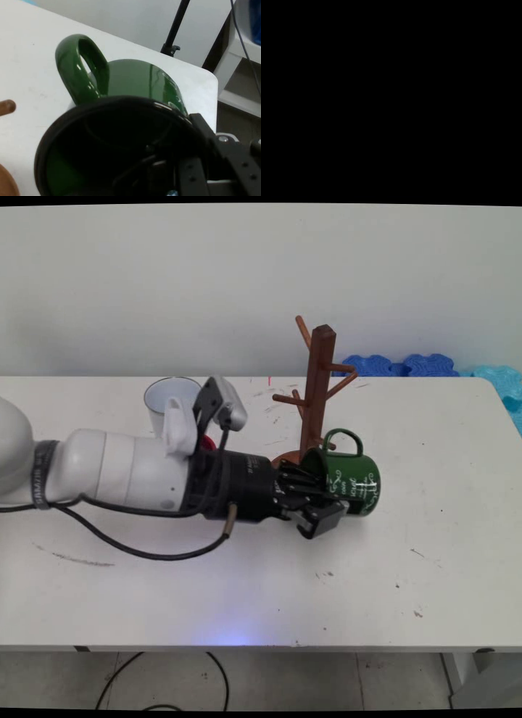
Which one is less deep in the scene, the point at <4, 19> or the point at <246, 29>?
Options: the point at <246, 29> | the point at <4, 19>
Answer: the point at <4, 19>
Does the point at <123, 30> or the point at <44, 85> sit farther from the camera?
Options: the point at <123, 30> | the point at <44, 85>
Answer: the point at <123, 30>
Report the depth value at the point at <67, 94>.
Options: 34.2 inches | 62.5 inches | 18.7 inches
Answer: 18.7 inches
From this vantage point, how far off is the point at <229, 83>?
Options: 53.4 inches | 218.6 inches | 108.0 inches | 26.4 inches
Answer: 53.4 inches
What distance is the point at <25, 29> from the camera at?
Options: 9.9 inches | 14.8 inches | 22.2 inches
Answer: 22.2 inches
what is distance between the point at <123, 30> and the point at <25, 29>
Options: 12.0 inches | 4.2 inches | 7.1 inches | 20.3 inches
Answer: 20.3 inches
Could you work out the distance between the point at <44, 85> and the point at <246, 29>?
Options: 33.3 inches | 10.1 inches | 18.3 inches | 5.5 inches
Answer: 33.3 inches
